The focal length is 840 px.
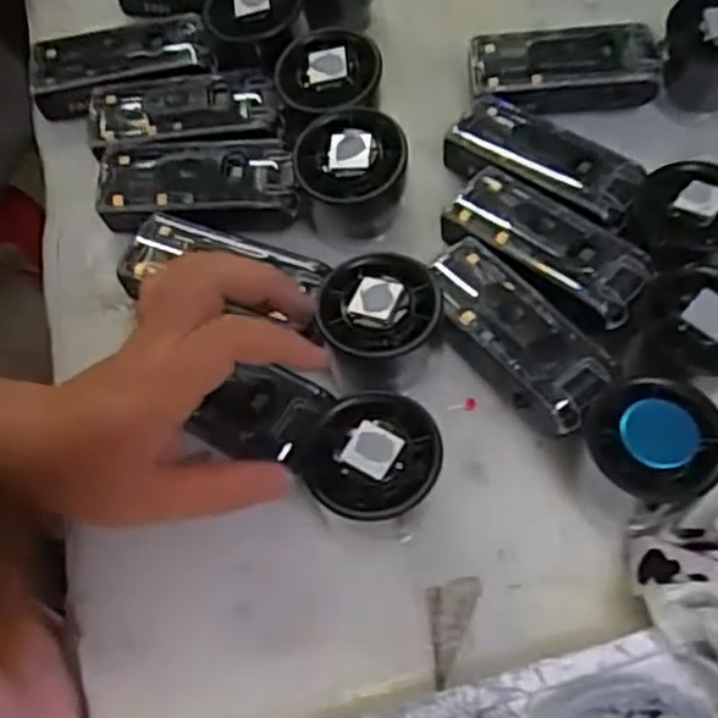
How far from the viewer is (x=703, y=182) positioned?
0.426 metres

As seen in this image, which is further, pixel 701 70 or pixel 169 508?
pixel 701 70

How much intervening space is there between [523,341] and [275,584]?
0.533 ft

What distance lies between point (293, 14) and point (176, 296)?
0.225 meters

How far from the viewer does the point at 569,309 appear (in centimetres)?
41.9

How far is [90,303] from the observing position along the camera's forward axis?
1.485 ft

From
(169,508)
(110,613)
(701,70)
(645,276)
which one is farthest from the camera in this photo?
(701,70)

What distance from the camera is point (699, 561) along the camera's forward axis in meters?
0.370

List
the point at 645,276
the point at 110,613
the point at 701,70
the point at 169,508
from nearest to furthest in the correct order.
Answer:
the point at 169,508, the point at 110,613, the point at 645,276, the point at 701,70

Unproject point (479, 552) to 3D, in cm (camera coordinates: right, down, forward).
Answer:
(5.5, 8.9, 38.8)

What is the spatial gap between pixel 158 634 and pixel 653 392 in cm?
24.6

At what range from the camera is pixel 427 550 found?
386 mm

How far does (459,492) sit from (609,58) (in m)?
0.279

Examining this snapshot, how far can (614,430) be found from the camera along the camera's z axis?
370 millimetres

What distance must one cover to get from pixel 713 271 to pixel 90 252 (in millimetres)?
330

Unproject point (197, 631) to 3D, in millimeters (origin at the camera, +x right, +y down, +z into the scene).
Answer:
(-73, 123, 379)

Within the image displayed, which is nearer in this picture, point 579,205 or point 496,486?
point 496,486

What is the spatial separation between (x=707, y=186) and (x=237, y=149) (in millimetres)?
246

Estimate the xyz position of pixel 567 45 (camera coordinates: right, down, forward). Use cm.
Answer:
(12.4, -18.6, 50.3)

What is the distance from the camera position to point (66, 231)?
475 millimetres

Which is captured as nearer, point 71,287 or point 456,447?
point 456,447

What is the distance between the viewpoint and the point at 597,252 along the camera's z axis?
16.74 inches

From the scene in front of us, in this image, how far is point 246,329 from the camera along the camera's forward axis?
1.040 feet
